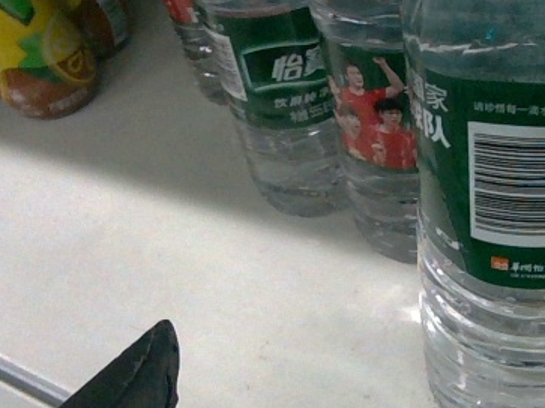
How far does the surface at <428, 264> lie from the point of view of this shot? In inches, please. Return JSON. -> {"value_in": 6.0}
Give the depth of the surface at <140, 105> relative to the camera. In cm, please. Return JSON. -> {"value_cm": 42.0}
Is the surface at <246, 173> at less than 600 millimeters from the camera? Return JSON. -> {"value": true}
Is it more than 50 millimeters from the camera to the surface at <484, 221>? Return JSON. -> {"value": true}
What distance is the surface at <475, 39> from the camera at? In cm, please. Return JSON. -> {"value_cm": 9.9}
